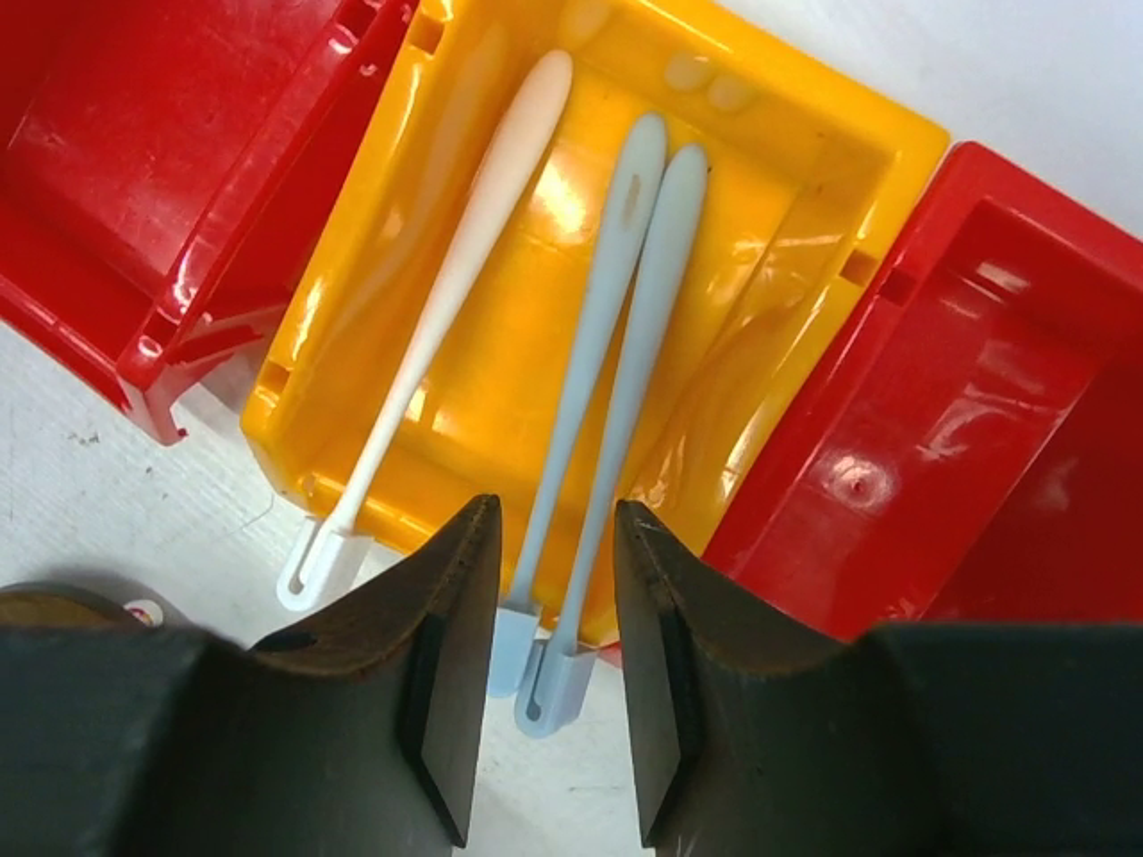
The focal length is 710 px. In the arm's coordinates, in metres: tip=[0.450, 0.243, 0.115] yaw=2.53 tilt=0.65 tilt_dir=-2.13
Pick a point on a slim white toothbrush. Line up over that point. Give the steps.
Slim white toothbrush: at (549, 700)
Where the gripper would land: (566, 437)
Offset right in the picture: about -0.004 m
Offset up in the picture: about -0.074 m
Picture right, in the arm's axes = (cos(yaw), sin(yaw)) = (cos(2.53), sin(2.53)) = (-0.819, 0.574)
Picture up, in the arm's axes = (-sin(yaw), cos(yaw)) = (-0.574, -0.819)
Move = offset right * picture right + offset up * picture up = -0.004 * (-0.819, 0.574) + (-0.074) * (-0.574, -0.819) = (0.046, 0.058) m
Goal = tip + move = (0.450, 0.243) + (0.046, 0.058) = (0.496, 0.301) m
Length of the move = sqrt(0.046^2 + 0.058^2) = 0.074 m
Lined up before moving (within 0.02 m)? 0.074 >= 0.02, so no
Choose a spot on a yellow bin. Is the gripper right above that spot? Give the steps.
Yellow bin: at (824, 165)
Where the gripper would land: (566, 437)
Offset right in the picture: about 0.068 m
Offset up in the picture: about 0.078 m
Picture right, in the arm's axes = (cos(yaw), sin(yaw)) = (cos(2.53), sin(2.53)) = (-0.819, 0.574)
Picture up, in the arm's axes = (-sin(yaw), cos(yaw)) = (-0.574, -0.819)
Move = offset right * picture right + offset up * picture up = 0.068 * (-0.819, 0.574) + 0.078 * (-0.574, -0.819) = (-0.100, -0.025) m
Goal = tip + move = (0.450, 0.243) + (-0.100, -0.025) = (0.350, 0.218) m
Length of the move = sqrt((-0.100)^2 + (-0.025)^2) = 0.103 m
Lined up (within 0.02 m)? 0.103 >= 0.02, so no
